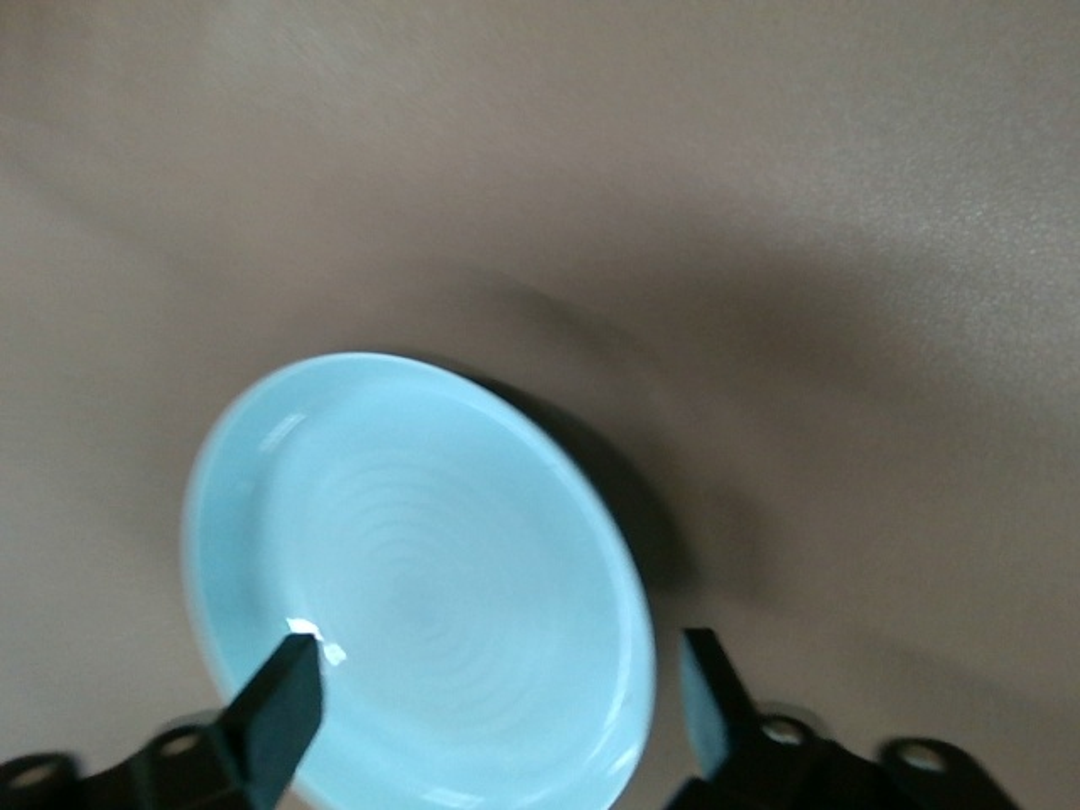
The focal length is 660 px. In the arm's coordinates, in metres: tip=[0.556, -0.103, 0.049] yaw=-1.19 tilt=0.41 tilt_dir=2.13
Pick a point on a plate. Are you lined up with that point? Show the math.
Plate: pixel (380, 510)
Going straight down, the gripper lands at: (571, 566)
Gap right in the image ≈ -0.074 m
Gap up in the image ≈ 0.010 m
Image right, in the arm's axes = (cos(yaw), sin(yaw)) = (cos(-1.19), sin(-1.19)) = (0.372, -0.928)
Image up, in the arm's axes = (-sin(yaw), cos(yaw)) = (0.928, 0.372)
Move = gap right × image right + gap up × image up = -0.074 × (0.372, -0.928) + 0.010 × (0.928, 0.372) = (-0.018, 0.072) m
New position = tip + move = (0.556, -0.103) + (-0.018, 0.072) = (0.538, -0.031) m
Length of the move = √((-0.018)² + 0.072²) = 0.074 m
Lined up (within 0.02 m)? 0.074 ≥ 0.02, so no
